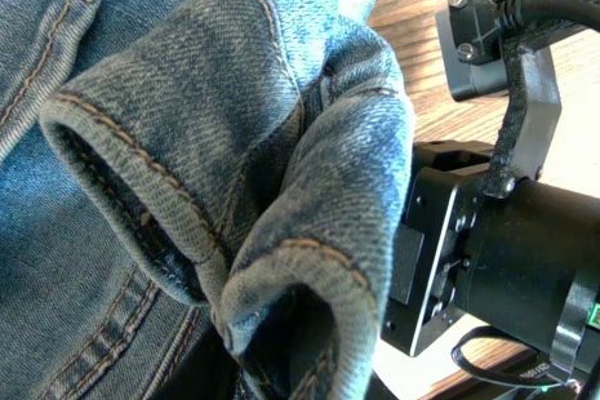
Q1. The jeans at (253, 133), left or right of the fingertips, and how much? No need to be exact.
A1. Left: 5 mm

Q2. How far does the hand have to reach forward to get level with the jeans at (253, 133)? No need to be exact.
A2. Approximately 28 mm

